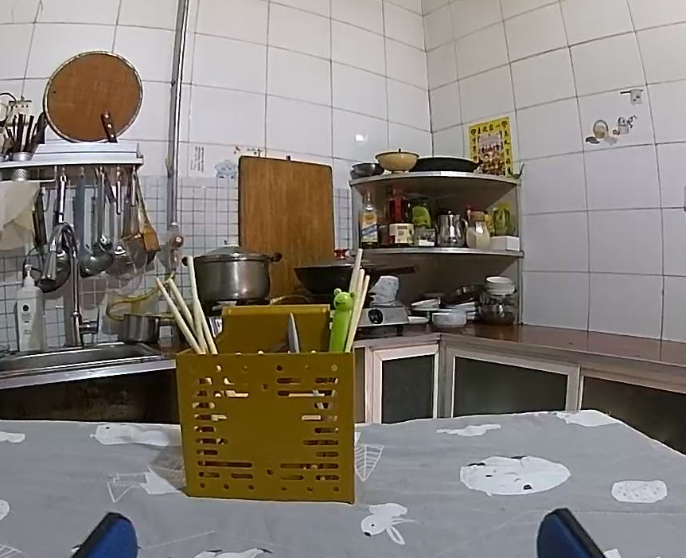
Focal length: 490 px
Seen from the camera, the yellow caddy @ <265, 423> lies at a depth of 15 inches.
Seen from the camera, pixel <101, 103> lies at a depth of 62 inches.
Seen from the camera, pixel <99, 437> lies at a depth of 20 inches.
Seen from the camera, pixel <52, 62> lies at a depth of 58 inches.
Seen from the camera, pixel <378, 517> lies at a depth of 14 inches.
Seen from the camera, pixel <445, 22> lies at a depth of 95 inches.
